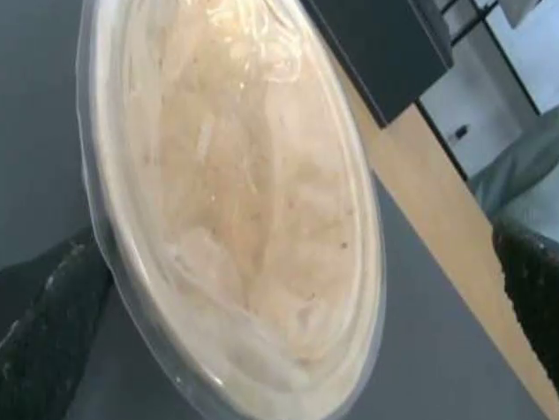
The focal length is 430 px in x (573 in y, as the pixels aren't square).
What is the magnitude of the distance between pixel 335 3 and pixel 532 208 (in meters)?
0.85

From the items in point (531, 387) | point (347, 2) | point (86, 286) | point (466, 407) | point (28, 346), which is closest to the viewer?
point (28, 346)

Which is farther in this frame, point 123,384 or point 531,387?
point 531,387

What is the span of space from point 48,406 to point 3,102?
0.11 meters

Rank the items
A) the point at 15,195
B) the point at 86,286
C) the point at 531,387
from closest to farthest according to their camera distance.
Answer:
the point at 86,286, the point at 15,195, the point at 531,387

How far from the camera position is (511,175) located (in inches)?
44.90

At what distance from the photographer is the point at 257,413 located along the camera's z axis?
122 mm

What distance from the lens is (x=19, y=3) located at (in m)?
0.18

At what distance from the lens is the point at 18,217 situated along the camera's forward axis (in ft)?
0.48

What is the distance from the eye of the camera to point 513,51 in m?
2.25

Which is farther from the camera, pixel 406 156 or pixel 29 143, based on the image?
pixel 406 156

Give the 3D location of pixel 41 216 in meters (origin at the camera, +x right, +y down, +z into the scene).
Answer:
(-0.088, 0.002, 0.153)

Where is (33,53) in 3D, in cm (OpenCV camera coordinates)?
(-10.5, -5.0, 17.8)

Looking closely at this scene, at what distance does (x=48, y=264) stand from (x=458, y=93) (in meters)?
2.77

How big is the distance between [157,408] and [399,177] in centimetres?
37.0

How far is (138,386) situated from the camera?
156 millimetres

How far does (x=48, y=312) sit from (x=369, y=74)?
0.44 m

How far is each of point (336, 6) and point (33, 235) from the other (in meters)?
0.38

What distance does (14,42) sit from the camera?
17.3cm

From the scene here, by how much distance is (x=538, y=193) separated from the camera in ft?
3.49

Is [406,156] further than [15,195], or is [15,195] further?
[406,156]

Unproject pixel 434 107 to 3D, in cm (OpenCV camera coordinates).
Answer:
(93.6, -46.9, 265.1)

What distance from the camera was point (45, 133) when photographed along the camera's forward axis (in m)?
0.17
